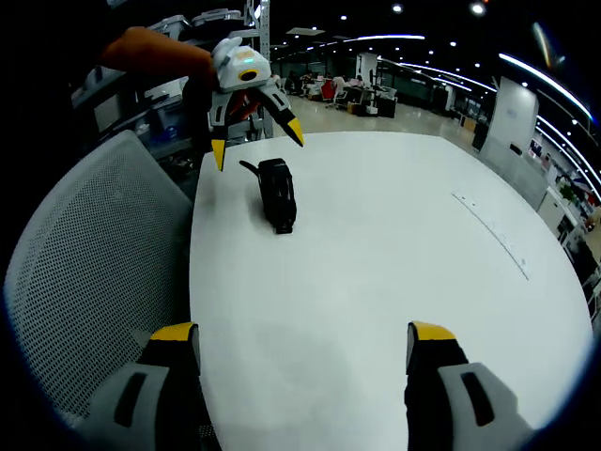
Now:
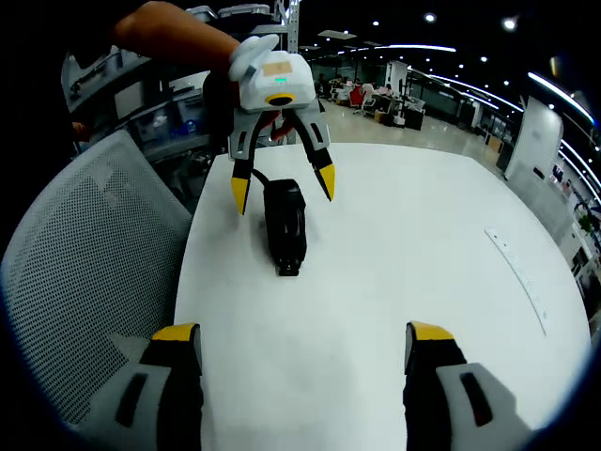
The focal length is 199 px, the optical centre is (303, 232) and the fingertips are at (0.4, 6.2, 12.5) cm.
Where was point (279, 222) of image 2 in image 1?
[273, 189]
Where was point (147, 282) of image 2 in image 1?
[155, 271]
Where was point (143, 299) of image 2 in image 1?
[151, 288]
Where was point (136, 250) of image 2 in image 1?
[144, 241]
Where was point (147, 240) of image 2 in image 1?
[155, 230]
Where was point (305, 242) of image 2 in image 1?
[295, 206]
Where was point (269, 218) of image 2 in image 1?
[263, 189]
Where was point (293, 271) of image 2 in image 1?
[288, 229]
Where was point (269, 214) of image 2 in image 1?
[263, 186]
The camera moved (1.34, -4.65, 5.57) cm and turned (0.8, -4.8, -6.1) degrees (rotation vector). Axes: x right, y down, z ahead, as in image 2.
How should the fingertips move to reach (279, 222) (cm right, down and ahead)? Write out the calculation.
Match in image 1: (273, 189)
Lens distortion: small
With the camera's turn undone = (273, 189) rotated by (-0.8, 4.8, 6.1) degrees = (294, 190)
Disparity in y = 190 − 222 = -32 px
Pixels from centre = 190 − 232 = -42 px
Depth = (focal length × move down − pixels from centre × move ahead) ÷ disparity = (199 × (-4.65) − (-42) × 5.57) ÷ (-32) = (-925.35 − (-233.94)) ÷ (-32) = -691.41 ÷ (-32) = 21.6 cm
Right of the camera = (x − centre x) × depth ÷ focal length = (279 − 303) × 21.6 ÷ 199 = -2.6 cm
Down from the camera = (y − centre y) × depth ÷ focal length = (222 − 232) × 21.6 ÷ 199 = -1.1 cm
From the fingertips = (right, down, depth) − fingertips = (-2.6, -1.1, 21.6) − (0.4, 6.2, 12.5) = (-3.0, -7.3, 9.1) cm
Would the fingertips close on that exact spot? no
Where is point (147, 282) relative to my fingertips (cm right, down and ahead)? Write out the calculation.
Match in image 1: (155, 271)
Lens distortion: too large to triangulate
Estimated depth ≈ 19.7 cm
Right of the camera ≈ -20.6 cm
Down from the camera ≈ 6.6 cm
From the fingertips = (right, down, depth) − fingertips = (-20.6, 6.6, 19.7) − (0.4, 6.2, 12.5) = (-21.0, 0.4, 7.2) cm
Would the fingertips close on that exact spot? no
